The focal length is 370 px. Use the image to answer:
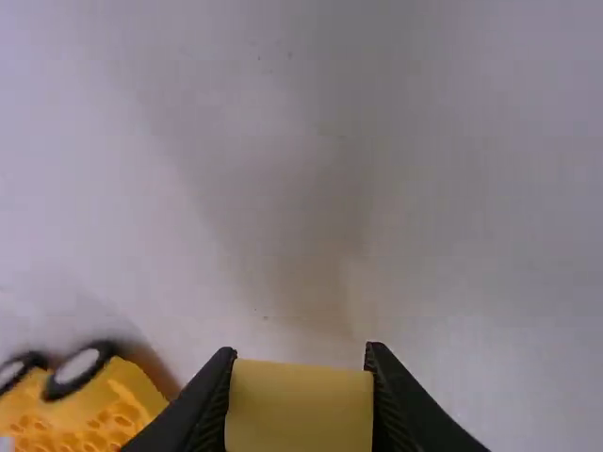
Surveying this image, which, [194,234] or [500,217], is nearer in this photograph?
[500,217]

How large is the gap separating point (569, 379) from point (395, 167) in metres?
0.09

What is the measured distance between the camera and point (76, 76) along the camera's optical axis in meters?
0.10

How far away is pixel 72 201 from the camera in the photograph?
12.1 cm

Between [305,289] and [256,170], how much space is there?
42mm

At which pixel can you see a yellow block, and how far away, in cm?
(300,410), 8.0 cm

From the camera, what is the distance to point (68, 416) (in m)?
0.13

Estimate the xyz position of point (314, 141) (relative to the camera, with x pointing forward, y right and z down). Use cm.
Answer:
(9.5, 0.3, -2.3)

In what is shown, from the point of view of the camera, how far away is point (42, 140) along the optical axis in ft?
0.36

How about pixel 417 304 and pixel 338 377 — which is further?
pixel 417 304

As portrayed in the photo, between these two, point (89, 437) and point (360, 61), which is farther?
point (89, 437)

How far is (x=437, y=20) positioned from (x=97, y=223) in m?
0.12

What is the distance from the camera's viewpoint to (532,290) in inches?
4.09

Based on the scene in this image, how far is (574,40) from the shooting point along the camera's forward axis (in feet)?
0.24

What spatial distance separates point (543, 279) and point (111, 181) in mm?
130

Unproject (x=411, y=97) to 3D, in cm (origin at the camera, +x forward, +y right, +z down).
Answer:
(8.5, 2.5, -3.1)

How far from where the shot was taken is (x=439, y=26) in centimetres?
7.7

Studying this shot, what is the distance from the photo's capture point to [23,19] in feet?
0.31
